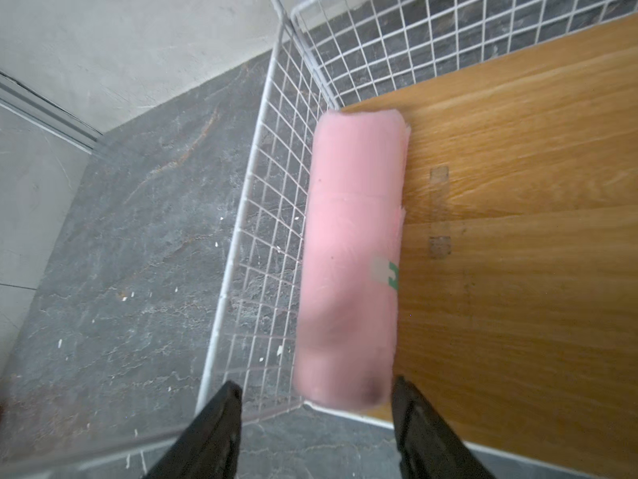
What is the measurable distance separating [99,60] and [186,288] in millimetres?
369

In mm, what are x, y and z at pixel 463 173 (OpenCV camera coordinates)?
(79, -33, 145)

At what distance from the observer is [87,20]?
33.3 cm

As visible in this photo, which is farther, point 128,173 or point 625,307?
point 128,173

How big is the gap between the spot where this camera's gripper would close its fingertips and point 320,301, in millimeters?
31

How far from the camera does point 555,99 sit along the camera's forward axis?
0.134 metres

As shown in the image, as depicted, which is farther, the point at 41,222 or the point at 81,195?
the point at 41,222

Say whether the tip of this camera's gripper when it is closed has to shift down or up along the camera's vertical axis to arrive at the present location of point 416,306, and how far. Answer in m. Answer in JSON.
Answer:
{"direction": "up", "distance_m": 0.019}

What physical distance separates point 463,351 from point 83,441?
0.338 metres

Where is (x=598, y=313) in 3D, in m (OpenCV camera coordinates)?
(0.109, 0.027, 0.103)

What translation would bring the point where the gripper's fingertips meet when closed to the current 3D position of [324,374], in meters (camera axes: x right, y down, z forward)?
(0.001, -0.004, 0.005)

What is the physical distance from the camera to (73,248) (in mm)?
398

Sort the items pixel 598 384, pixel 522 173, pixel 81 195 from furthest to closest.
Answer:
pixel 81 195 > pixel 522 173 > pixel 598 384

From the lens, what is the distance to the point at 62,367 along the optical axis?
310mm

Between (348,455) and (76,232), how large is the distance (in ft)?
1.589

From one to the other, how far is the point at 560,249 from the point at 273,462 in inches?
7.19

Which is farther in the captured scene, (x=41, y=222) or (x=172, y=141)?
(x=41, y=222)

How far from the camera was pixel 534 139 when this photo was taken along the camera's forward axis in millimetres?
133

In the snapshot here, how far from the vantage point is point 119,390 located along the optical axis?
0.812 ft

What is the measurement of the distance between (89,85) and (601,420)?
0.649 meters

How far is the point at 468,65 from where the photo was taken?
16.9 centimetres

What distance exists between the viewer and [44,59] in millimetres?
400

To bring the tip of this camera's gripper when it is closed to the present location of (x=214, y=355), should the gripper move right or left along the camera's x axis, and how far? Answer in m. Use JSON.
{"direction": "left", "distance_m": 0.038}

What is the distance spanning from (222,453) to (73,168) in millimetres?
674

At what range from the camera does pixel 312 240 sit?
12.6 centimetres

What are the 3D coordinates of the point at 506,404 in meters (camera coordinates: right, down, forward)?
(0.076, 0.062, 0.108)

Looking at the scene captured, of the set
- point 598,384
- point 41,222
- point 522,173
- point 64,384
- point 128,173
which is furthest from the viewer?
point 41,222
